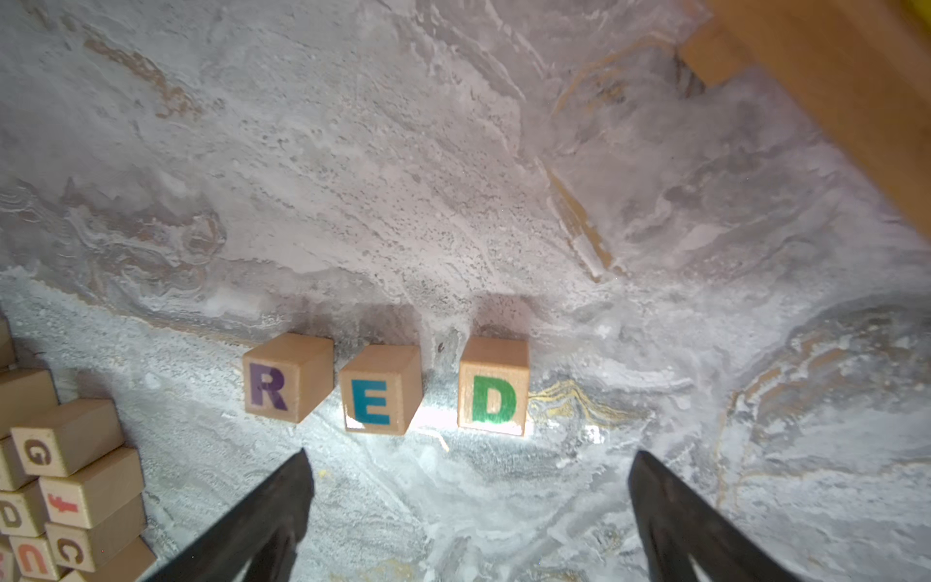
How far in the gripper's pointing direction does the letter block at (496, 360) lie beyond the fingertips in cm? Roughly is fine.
~5 centimeters
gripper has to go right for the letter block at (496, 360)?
yes
